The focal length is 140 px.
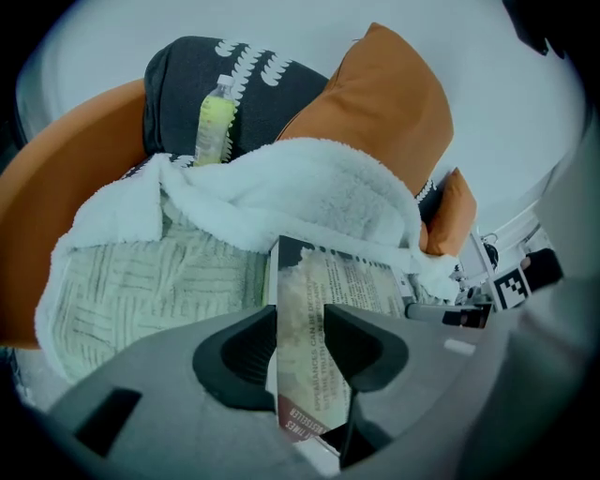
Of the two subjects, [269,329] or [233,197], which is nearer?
[269,329]

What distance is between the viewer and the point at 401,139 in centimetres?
17.5

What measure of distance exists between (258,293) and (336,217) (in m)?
0.161

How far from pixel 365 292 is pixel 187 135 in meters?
0.483

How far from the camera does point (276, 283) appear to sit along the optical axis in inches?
4.03

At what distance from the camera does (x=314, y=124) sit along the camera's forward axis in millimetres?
194

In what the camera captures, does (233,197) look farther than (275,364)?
Yes

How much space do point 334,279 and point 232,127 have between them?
0.382 m

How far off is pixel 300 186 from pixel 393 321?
0.182 metres

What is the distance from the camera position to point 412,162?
201 mm

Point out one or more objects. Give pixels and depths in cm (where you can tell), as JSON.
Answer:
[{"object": "orange sofa", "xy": [56, 198]}, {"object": "orange cushion", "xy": [375, 104]}, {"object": "yellow-green plastic bottle", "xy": [214, 123], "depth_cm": 18.8}]

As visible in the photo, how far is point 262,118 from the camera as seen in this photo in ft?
0.859

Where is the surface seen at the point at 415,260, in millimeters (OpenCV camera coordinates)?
(399, 80, 405)

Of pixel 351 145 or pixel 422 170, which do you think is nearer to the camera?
pixel 351 145

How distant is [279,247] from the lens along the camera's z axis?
11.7cm

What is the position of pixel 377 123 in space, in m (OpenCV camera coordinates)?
(0.119, -0.176, 0.167)

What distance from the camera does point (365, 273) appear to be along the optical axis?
0.160m

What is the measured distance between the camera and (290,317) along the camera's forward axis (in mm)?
94
